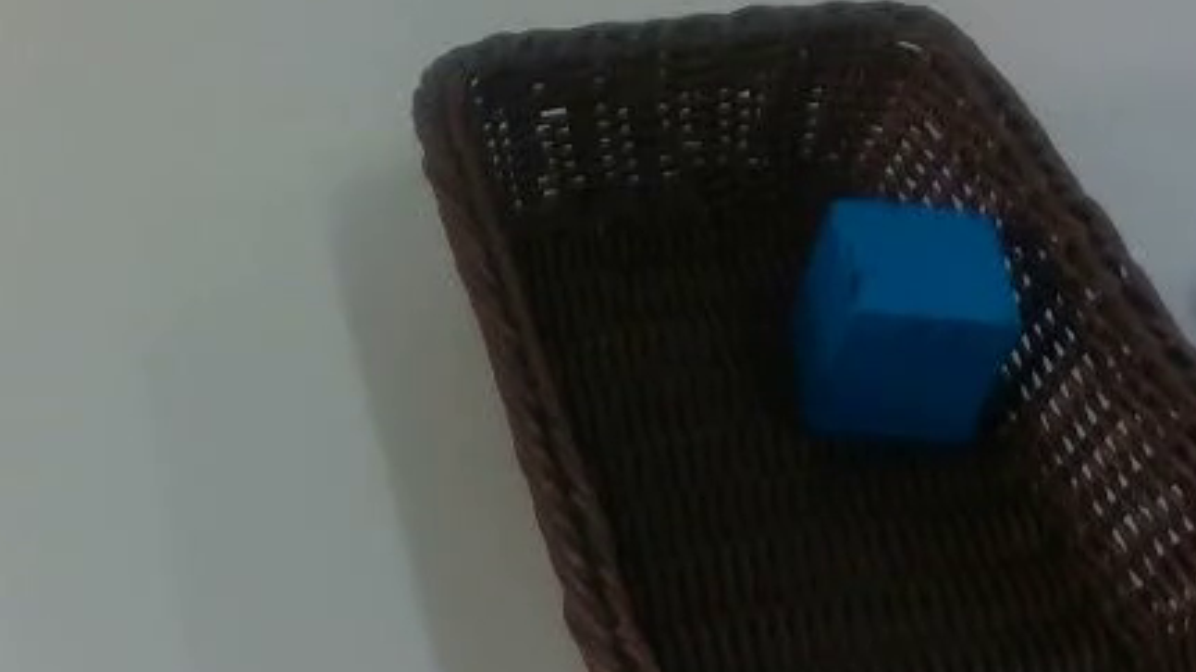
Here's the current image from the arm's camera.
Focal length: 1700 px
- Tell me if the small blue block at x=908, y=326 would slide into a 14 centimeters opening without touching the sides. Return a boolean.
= true
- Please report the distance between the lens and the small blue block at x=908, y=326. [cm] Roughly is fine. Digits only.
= 49
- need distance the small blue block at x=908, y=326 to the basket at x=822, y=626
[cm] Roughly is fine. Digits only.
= 9
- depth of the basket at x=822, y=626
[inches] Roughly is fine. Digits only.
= 19
